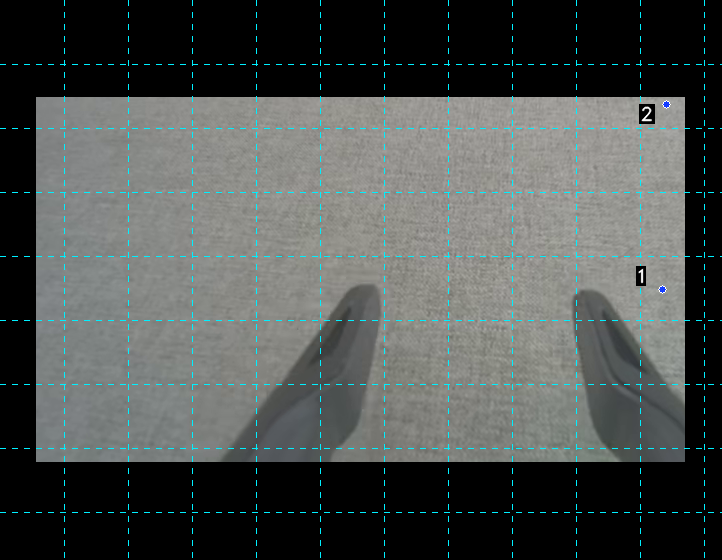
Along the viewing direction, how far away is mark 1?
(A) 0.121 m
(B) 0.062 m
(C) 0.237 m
(A) 0.121 m
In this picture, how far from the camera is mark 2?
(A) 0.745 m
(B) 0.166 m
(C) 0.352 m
(B) 0.166 m
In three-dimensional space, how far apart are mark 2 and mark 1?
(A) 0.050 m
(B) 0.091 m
(B) 0.091 m
